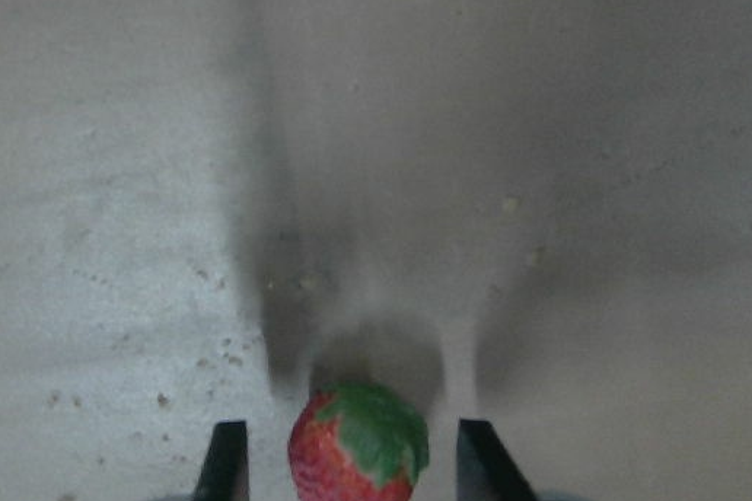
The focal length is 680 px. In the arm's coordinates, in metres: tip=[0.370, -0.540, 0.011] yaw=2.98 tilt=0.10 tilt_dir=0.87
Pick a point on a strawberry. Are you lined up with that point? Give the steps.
Strawberry: pixel (359, 442)
Going straight down, the gripper lands at: (352, 462)
Error right in the picture ≈ 0.001 m
Error up in the picture ≈ 0.010 m
Picture right, in the arm's axes = (cos(yaw), sin(yaw)) = (cos(2.98), sin(2.98)) = (-0.987, 0.161)
Picture up, in the arm's axes = (-sin(yaw), cos(yaw)) = (-0.161, -0.987)
Move = error right * picture right + error up * picture up = 0.001 * (-0.987, 0.161) + 0.010 * (-0.161, -0.987) = (-0.003, -0.010) m
Goal = tip + move = (0.370, -0.540) + (-0.003, -0.010) = (0.367, -0.550) m
Distance to move = sqrt((-0.003)^2 + (-0.010)^2) = 0.010 m
Lined up (within 0.02 m)? 0.010 < 0.02, so yes
